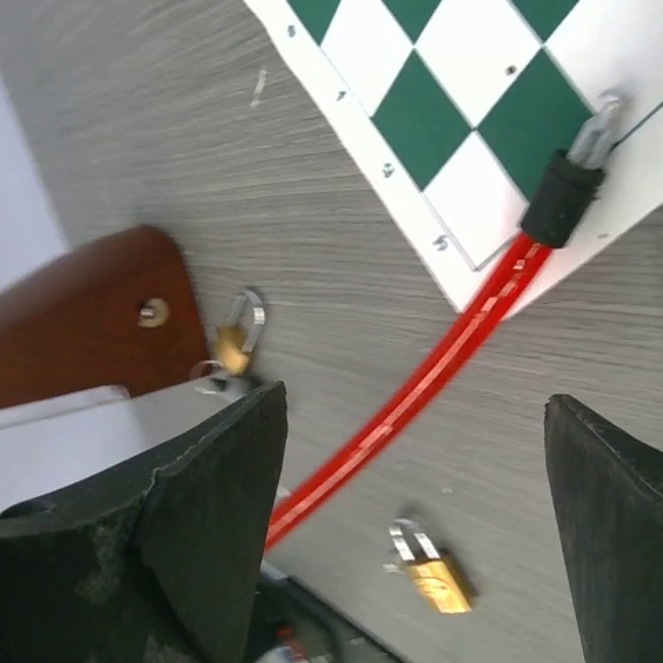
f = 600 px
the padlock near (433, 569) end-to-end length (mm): 65
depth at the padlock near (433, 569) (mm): 318
